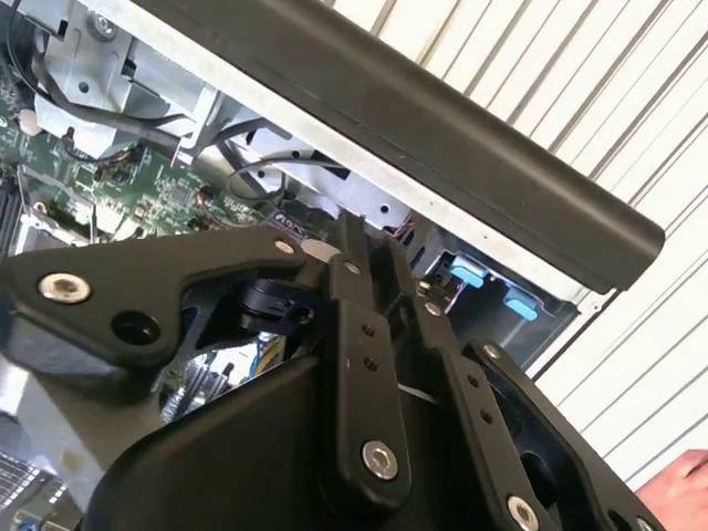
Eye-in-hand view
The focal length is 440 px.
- Camera-to-spot at pixel (625,274) range? Tell me briefly.
- 188 millimetres, roughly.
- If you stretched a string from the spot at pixel (625,274) straight to the spot at pixel (206,112), how long would it be? Tell me briefly.
- Roughly 195 millimetres.
- Estimate how far from the lens the spot at pixel (262,247) is. Tell me briefly.
- About 109 millimetres from the camera.
- The spot at pixel (601,462) or the spot at pixel (637,340), which one's closer? Answer in a sentence.
- The spot at pixel (601,462) is closer.
- The spot at pixel (534,451) is how far from the camera? Tell me briefly.
- Roughly 99 millimetres from the viewpoint.
- Now find how far the spot at pixel (576,280) is from the spot at pixel (262,247). Tell me briefly.
- approx 148 millimetres
- I'd like the distance from the camera to the spot at pixel (206,112). Tell me briefly.
- 189 millimetres from the camera.
